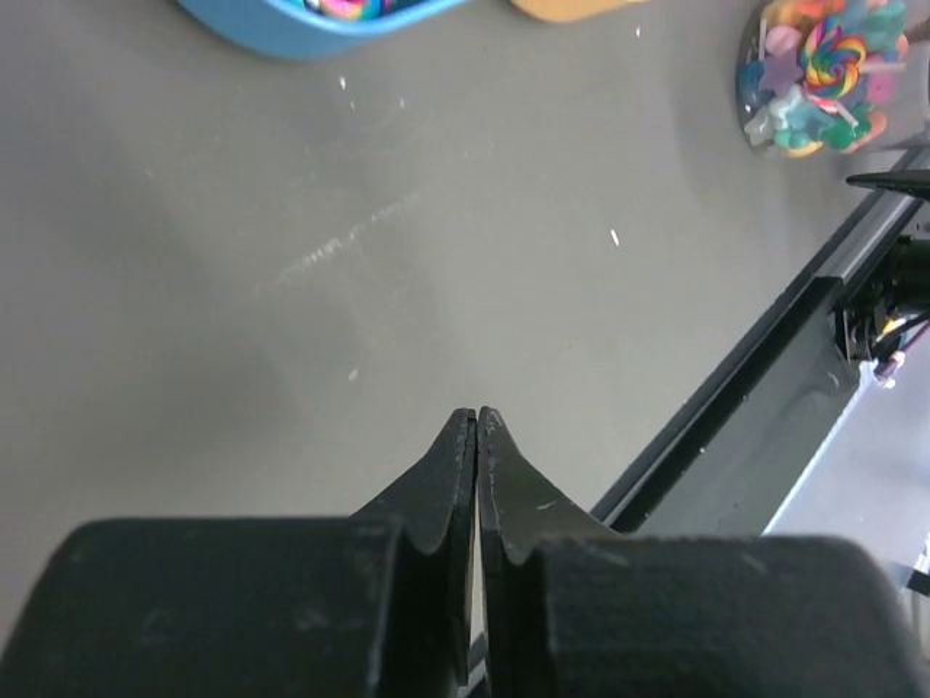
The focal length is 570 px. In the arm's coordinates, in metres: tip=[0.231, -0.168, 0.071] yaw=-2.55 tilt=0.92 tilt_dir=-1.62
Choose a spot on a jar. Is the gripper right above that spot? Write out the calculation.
Jar: pixel (829, 69)
Going straight down, the gripper lands at: (367, 380)
Error right in the image: about 0.226 m
Error up in the image: about 0.129 m
Image right, in the arm's axes = (cos(yaw), sin(yaw)) = (cos(-2.55), sin(-2.55)) = (-0.830, -0.558)
Image up, in the arm's axes = (-sin(yaw), cos(yaw)) = (0.558, -0.830)
Move = error right * image right + error up * image up = 0.226 * (-0.830, -0.558) + 0.129 * (0.558, -0.830) = (-0.116, -0.233) m
Goal = tip + move = (0.231, -0.168) + (-0.116, -0.233) = (0.115, -0.401) m
Distance to move = sqrt((-0.116)^2 + (-0.233)^2) = 0.260 m
Lined up (within 0.02 m)? 0.260 >= 0.02, so no
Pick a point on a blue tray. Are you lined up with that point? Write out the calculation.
Blue tray: pixel (272, 28)
Going straight down, the gripper lands at: (367, 380)
Error right in the image: about -0.038 m
Error up in the image: about 0.096 m
Image right, in the arm's axes = (cos(yaw), sin(yaw)) = (cos(-2.55), sin(-2.55)) = (-0.830, -0.558)
Image up, in the arm's axes = (-sin(yaw), cos(yaw)) = (0.558, -0.830)
Move = error right * image right + error up * image up = -0.038 * (-0.830, -0.558) + 0.096 * (0.558, -0.830) = (0.085, -0.058) m
Goal = tip + move = (0.231, -0.168) + (0.085, -0.058) = (0.316, -0.226) m
Distance to move = sqrt(0.085^2 + (-0.058)^2) = 0.103 m
Lined up (within 0.02 m)? 0.103 >= 0.02, so no
